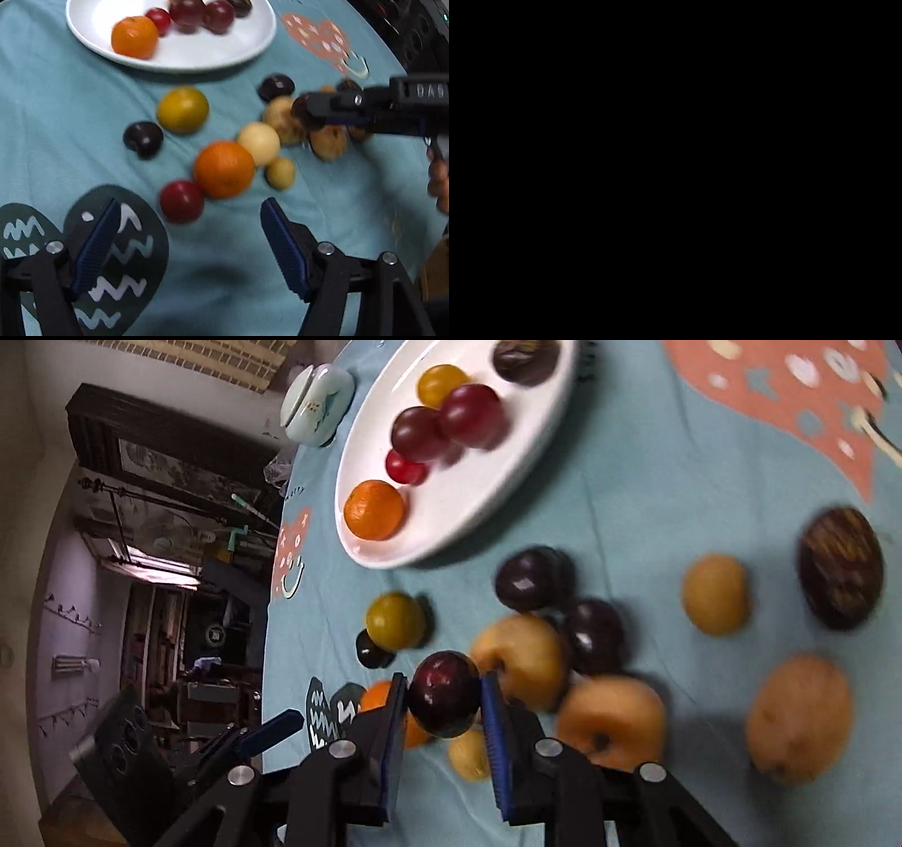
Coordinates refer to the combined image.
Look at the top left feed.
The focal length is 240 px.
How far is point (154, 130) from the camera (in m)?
0.181
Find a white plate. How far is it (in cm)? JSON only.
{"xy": [97, 4], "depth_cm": 25.5}
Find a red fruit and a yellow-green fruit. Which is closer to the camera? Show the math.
Red fruit: pixel (181, 201), depth ~ 15.6 cm
Yellow-green fruit: pixel (183, 109), depth ~ 17.9 cm
Compare the depths: 15.6 < 17.9
Closer: red fruit
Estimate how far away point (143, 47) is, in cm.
20.2
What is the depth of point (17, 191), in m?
0.151
